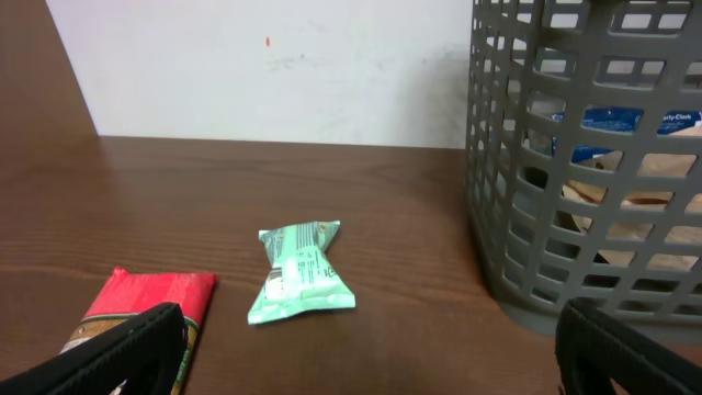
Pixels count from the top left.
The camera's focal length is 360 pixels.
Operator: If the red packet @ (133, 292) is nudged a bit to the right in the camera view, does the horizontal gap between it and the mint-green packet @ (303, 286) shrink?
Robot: yes
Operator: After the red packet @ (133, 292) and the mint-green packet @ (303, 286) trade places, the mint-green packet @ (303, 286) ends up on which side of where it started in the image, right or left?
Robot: left
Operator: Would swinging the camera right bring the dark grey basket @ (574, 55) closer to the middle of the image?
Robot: yes
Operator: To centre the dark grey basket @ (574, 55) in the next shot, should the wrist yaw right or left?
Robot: right
